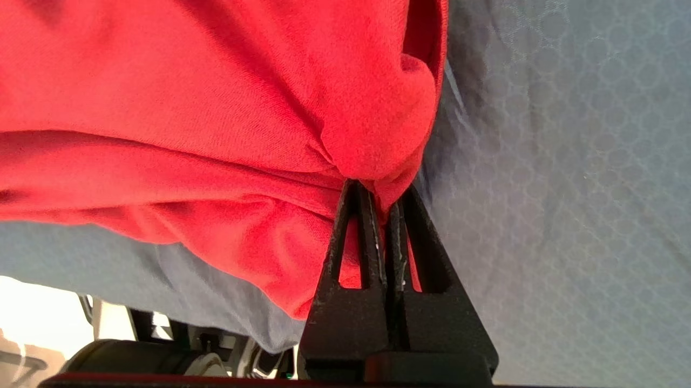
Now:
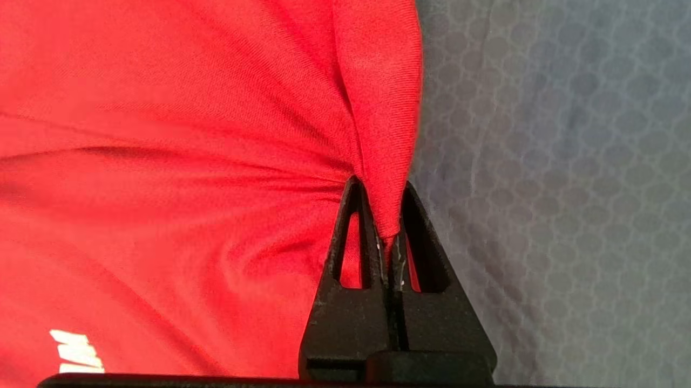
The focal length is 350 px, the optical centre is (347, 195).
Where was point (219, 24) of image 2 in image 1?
out of view
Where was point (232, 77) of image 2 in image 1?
out of view
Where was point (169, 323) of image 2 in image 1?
out of view
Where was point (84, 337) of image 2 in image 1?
out of view
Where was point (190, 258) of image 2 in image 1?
out of view
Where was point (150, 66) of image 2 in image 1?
out of view
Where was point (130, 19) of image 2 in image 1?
out of view
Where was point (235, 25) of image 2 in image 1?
out of view
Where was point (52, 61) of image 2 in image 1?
out of view
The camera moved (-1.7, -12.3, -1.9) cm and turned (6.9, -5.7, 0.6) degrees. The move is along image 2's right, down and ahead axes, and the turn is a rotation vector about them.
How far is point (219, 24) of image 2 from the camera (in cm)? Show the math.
In image 1: out of view, so can't triangulate
Depth ≈ 12.2 cm
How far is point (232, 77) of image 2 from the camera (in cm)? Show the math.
In image 1: out of view, so can't triangulate
Depth ≈ 12.7 cm
